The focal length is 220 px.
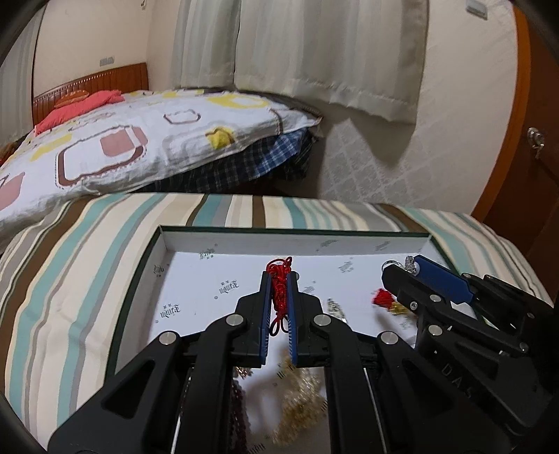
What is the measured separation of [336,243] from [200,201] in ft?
0.703

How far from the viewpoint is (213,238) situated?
208 millimetres

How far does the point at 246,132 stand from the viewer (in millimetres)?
597

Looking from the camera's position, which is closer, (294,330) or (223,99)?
(294,330)

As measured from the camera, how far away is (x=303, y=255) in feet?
0.760

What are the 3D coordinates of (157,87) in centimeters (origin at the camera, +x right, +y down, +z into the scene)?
(-128.3, -145.1, 164.0)

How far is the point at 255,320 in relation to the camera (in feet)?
0.266

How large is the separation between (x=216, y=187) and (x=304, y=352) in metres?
0.635

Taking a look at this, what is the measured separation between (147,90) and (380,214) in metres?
2.611

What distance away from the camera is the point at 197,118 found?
1.875 ft

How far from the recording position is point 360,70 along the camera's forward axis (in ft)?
1.825

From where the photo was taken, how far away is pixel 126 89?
4.910ft

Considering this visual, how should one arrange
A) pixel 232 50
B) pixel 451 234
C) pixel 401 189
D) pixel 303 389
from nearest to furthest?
pixel 303 389, pixel 451 234, pixel 401 189, pixel 232 50

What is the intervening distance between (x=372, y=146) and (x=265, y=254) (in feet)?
2.341

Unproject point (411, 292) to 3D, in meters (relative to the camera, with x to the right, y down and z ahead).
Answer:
(0.076, 0.038, 0.103)

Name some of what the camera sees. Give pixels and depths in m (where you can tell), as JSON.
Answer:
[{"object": "red tassel", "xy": [382, 298], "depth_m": 0.187}, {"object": "red knotted cord", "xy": [278, 286]}]

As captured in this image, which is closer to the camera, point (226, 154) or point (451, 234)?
point (451, 234)

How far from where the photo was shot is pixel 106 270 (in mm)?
175
